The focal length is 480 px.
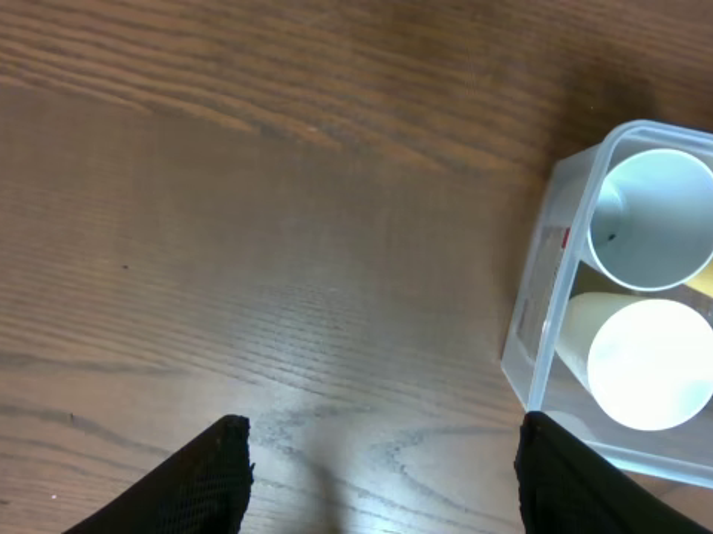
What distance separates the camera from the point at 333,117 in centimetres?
33.8

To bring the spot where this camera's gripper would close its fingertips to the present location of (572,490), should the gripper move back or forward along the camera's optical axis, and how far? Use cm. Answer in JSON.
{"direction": "back", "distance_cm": 2.7}

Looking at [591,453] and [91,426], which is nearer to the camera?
[591,453]

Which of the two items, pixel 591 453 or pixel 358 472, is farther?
pixel 358 472

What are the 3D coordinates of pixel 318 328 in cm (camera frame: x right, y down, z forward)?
(-2.8, 4.5, 35.7)

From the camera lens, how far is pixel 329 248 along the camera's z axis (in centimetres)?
35.0

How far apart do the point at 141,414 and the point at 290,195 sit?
20.0cm

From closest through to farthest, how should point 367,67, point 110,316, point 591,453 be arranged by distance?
point 591,453, point 367,67, point 110,316

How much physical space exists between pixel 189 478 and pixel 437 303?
297 mm

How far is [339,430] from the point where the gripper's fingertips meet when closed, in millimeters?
287

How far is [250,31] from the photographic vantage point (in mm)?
332

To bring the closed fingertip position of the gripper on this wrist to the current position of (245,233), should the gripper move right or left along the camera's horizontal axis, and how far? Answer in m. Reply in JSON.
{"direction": "left", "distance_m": 0.081}

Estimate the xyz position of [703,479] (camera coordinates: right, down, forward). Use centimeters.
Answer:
(20.4, 12.6, 27.4)

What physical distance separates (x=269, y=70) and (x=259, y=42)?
0.065ft

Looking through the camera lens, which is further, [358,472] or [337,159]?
[358,472]

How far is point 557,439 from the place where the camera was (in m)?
0.078

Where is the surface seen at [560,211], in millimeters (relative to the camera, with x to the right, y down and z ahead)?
(128, -35, 298)

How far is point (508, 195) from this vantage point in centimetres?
34.3

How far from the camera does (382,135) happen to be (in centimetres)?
33.9

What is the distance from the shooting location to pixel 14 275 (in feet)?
1.164

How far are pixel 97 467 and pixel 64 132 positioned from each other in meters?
0.250

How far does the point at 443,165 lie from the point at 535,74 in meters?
0.090

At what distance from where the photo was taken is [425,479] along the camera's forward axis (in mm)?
371

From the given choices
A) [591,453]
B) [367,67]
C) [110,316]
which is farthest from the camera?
[110,316]

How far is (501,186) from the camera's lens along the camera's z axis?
34.3 cm

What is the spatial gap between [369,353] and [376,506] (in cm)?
12.4

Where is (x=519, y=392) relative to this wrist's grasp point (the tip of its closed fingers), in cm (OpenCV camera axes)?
(10.4, 4.8, 21.7)
